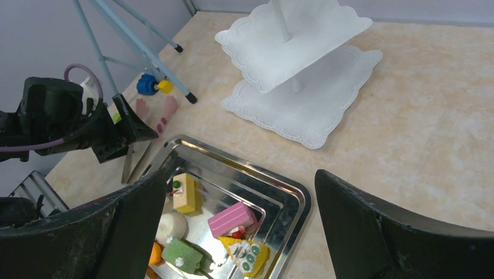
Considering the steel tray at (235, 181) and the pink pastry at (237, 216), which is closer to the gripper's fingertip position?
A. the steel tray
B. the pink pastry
B
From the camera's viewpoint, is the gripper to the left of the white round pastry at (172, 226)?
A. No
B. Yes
A
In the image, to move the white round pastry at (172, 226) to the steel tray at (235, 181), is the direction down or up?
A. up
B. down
A
